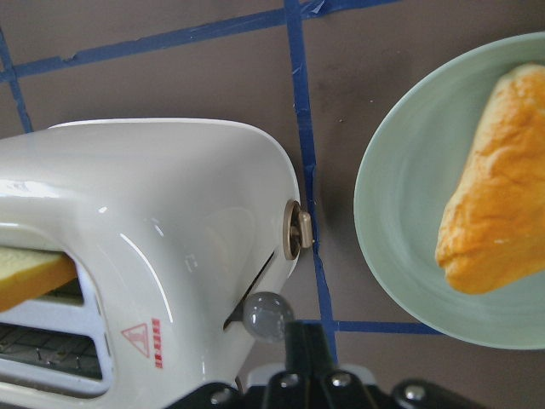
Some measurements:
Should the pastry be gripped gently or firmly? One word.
Gently
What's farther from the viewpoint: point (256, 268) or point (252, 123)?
point (252, 123)
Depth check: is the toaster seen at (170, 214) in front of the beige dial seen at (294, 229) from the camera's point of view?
Yes.
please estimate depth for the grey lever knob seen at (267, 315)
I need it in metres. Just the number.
0.168
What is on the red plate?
The plate is pale green; it holds a golden-brown pastry or bread.
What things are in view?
A white toaster with a slice of bread-like food in it, a pale green plate with a golden pastry, blue tape lines on a brown surface, and part of a black gripper.
